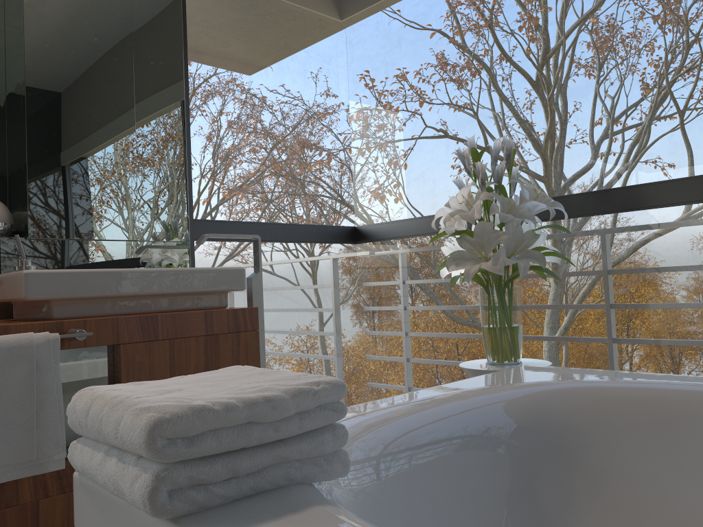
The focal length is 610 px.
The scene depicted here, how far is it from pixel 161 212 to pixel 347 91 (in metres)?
4.09

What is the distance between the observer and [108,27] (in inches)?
91.9

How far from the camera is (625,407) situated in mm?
1411

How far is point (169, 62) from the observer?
252cm

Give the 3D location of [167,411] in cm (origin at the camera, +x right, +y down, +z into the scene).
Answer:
(-22, 18, 71)

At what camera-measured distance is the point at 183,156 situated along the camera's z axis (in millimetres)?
2540

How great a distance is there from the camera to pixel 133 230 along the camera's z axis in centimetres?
235

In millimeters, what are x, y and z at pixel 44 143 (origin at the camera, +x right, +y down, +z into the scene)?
(-1084, -404, 2147)

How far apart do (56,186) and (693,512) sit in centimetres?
213

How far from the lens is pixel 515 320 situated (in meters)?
2.01

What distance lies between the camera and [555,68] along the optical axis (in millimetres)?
14427

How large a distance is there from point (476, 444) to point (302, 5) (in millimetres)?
2469

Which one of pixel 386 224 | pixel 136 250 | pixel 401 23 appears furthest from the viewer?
pixel 401 23

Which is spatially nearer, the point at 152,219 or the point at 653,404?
the point at 653,404

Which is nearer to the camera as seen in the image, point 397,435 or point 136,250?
point 397,435

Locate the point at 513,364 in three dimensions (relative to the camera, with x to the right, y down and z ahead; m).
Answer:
(0.54, 0.35, 2.01)

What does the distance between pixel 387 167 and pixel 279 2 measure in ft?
13.0

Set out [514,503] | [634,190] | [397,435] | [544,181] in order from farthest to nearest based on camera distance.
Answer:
[544,181]
[634,190]
[514,503]
[397,435]

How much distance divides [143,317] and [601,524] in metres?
1.37

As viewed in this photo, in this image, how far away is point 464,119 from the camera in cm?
506

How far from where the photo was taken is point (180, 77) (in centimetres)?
256

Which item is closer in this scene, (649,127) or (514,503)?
(514,503)

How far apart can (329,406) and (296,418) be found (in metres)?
0.06
